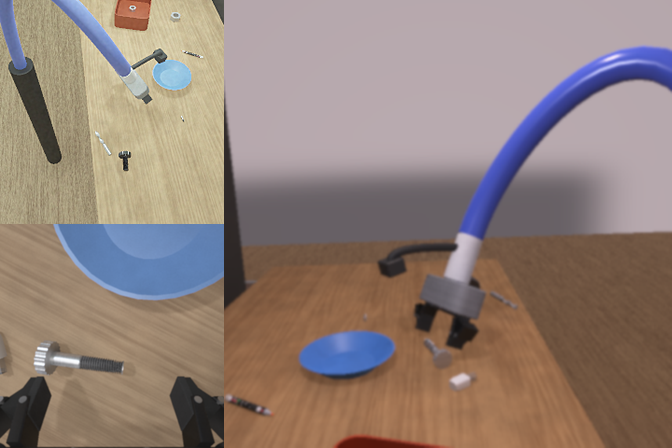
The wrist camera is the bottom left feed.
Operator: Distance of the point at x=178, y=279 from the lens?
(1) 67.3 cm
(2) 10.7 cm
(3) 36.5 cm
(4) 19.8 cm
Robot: (2)
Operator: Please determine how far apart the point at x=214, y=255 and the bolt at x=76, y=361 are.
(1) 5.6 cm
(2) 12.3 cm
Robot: (2)
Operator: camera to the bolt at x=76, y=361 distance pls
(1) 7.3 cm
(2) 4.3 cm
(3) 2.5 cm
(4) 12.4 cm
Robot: (4)
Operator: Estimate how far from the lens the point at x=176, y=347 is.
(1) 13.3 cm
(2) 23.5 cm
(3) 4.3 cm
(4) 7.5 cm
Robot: (1)
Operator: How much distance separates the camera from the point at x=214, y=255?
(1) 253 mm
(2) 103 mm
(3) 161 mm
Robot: (2)
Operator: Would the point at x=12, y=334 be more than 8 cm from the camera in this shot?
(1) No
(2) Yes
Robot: (2)
